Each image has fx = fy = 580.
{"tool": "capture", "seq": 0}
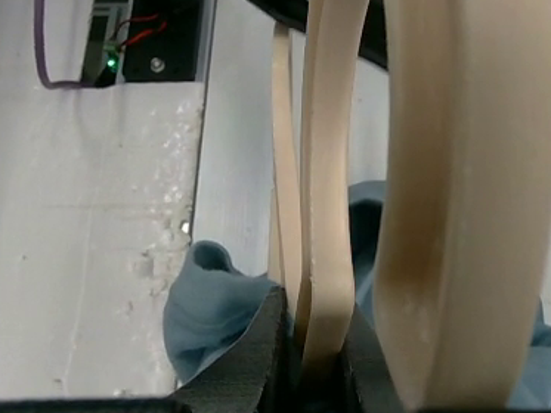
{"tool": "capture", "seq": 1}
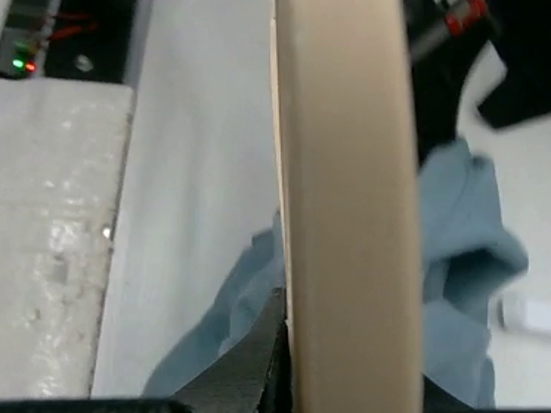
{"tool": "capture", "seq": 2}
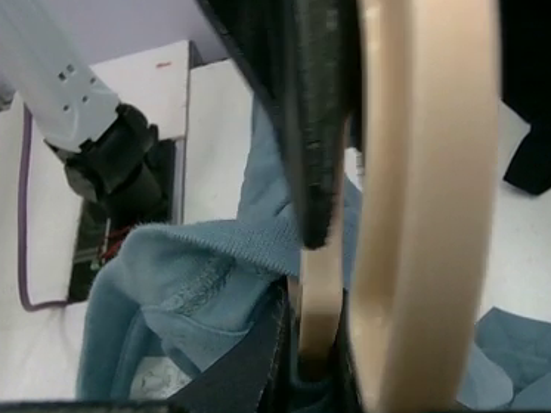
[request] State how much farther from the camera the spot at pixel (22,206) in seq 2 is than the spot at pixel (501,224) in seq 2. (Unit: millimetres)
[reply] 187 mm
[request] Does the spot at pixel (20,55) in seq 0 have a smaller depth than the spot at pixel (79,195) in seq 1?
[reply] No
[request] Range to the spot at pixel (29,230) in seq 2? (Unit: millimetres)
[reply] 701 mm
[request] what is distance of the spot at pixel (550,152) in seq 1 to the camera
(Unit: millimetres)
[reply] 594 mm
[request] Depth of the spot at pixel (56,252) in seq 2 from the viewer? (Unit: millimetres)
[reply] 669 mm
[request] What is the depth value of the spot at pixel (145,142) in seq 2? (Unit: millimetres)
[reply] 599 mm
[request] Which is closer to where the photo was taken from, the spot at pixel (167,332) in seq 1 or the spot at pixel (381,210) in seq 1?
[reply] The spot at pixel (381,210) in seq 1
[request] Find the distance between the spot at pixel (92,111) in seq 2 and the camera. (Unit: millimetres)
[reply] 539 mm
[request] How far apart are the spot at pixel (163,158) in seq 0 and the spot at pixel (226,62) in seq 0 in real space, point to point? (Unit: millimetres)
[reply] 115 mm
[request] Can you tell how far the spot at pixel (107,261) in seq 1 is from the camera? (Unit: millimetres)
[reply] 471 mm
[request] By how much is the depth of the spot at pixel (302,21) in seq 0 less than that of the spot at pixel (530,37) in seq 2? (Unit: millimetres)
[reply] 337 mm
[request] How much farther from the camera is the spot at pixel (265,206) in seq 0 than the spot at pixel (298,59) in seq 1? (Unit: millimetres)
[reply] 477 mm
